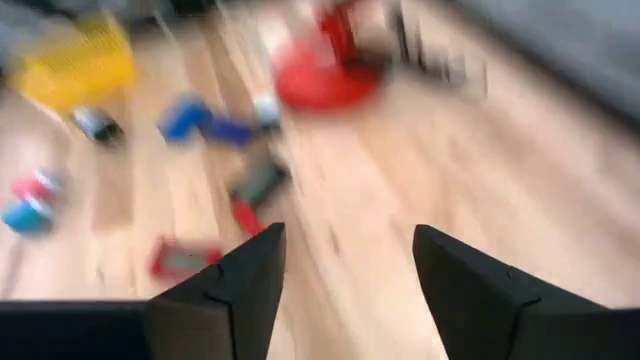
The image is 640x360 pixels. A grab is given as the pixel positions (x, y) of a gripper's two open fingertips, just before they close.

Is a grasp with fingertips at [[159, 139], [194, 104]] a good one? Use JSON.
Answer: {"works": false, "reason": "off_balance"}

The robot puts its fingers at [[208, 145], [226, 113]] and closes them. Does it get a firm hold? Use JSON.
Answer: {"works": true}

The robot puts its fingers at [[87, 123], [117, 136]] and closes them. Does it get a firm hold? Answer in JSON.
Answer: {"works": true}

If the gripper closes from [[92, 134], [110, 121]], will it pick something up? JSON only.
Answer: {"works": false, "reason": "finger_hits_object"}

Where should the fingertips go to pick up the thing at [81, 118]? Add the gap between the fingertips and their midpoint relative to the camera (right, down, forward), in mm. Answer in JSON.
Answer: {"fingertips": [[84, 145], [117, 116]], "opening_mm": 56, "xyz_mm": [-293, -69, 431]}

